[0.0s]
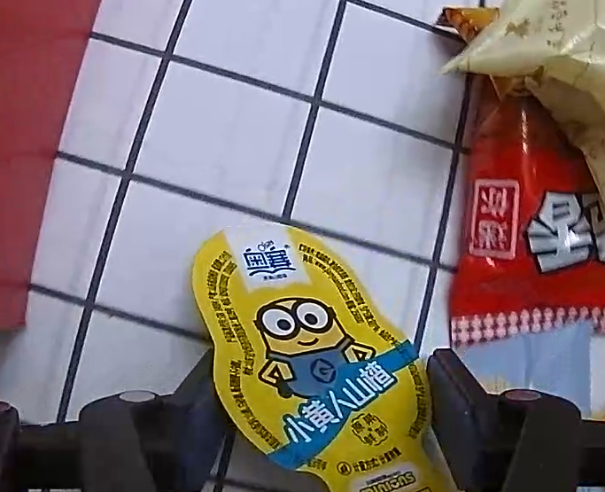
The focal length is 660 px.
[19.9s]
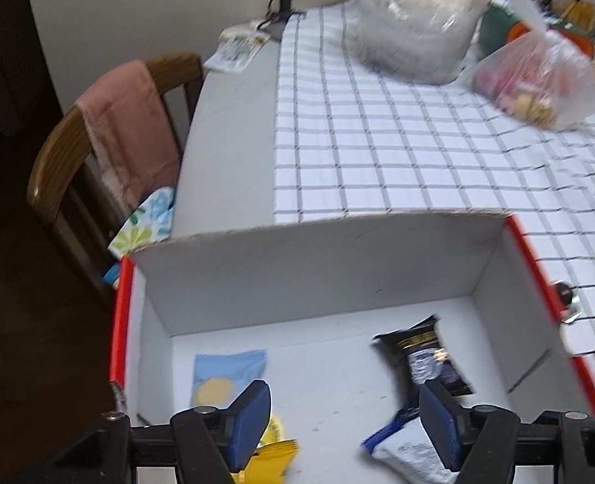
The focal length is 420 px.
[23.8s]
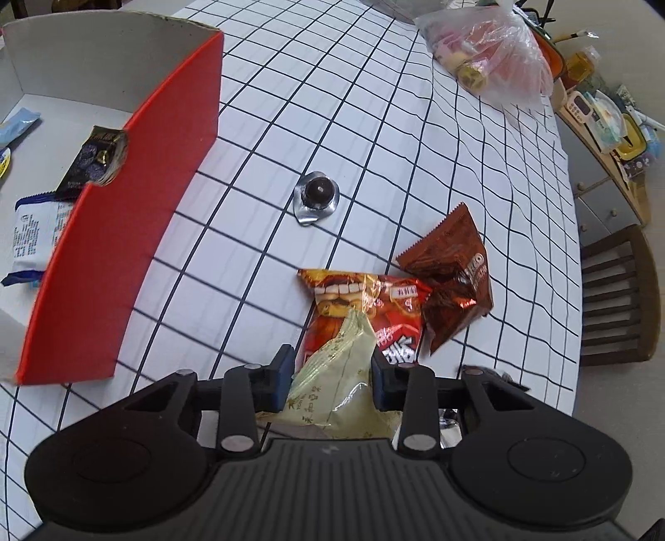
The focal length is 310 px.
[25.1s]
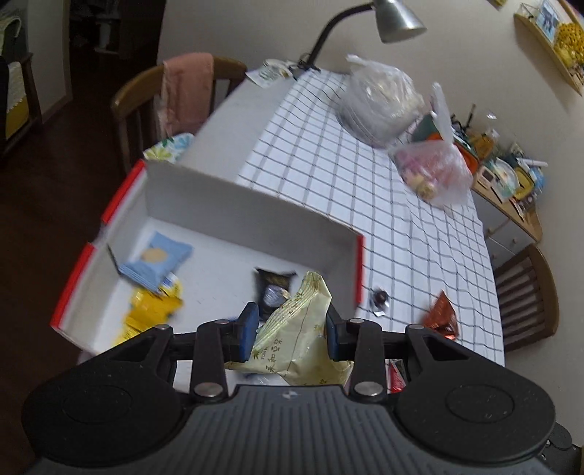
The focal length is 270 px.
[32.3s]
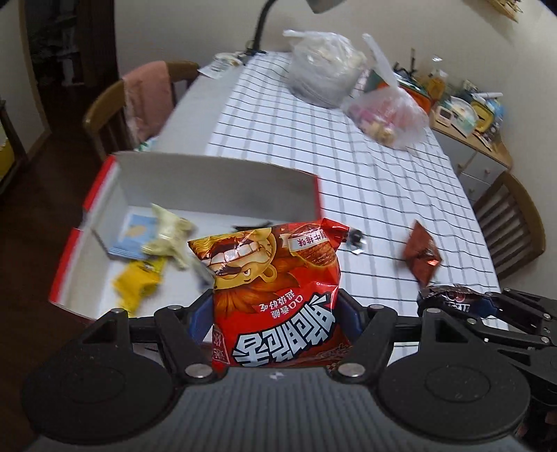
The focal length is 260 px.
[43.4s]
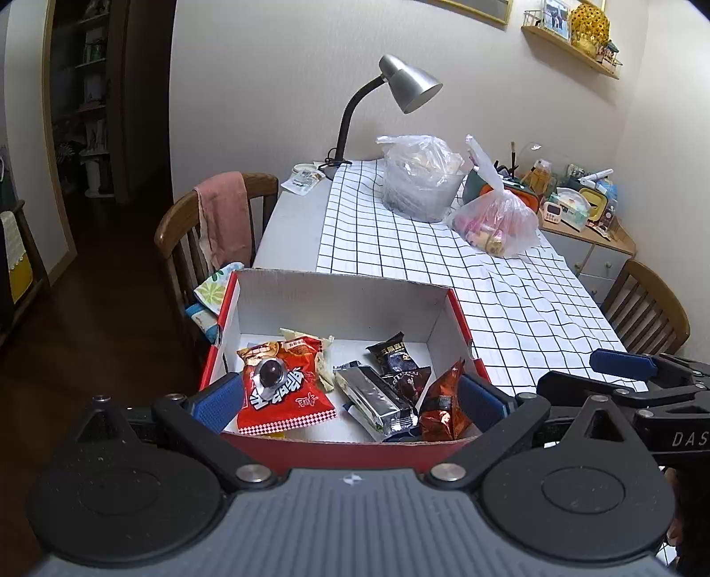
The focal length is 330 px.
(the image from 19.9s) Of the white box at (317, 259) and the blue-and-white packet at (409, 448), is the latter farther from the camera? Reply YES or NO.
NO
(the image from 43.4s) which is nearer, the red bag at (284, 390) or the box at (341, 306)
red bag
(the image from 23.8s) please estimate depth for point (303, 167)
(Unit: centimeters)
24.9
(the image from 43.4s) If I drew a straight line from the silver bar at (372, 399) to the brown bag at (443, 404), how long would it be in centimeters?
7.7
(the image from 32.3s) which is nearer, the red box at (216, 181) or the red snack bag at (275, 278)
red snack bag
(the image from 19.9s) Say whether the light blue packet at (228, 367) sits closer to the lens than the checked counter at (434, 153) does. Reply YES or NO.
YES
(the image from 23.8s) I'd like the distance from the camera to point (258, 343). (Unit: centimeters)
20.2
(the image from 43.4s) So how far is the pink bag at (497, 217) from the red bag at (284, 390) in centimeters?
62.8
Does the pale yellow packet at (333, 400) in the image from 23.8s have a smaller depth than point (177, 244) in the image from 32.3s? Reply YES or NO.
YES
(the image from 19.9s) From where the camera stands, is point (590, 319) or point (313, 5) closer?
point (590, 319)
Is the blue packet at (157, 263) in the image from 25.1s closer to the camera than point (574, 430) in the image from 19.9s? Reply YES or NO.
NO
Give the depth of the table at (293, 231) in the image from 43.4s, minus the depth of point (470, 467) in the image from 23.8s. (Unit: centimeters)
62.6
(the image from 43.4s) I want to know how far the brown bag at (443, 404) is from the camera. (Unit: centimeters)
31.2
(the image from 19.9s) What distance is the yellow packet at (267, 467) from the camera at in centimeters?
23.4
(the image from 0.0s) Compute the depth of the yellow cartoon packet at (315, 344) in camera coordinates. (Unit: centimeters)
14.1
